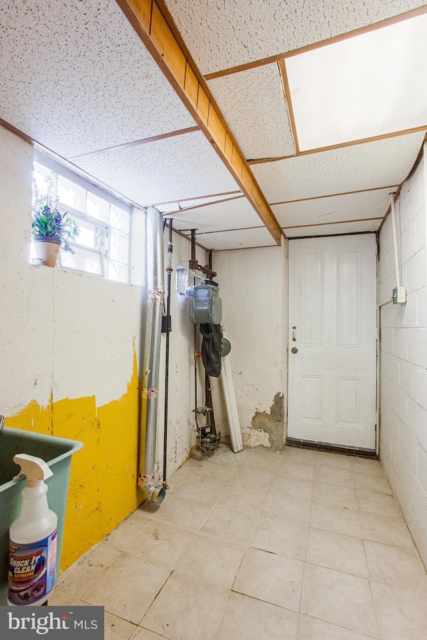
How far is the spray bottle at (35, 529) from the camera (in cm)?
69.0
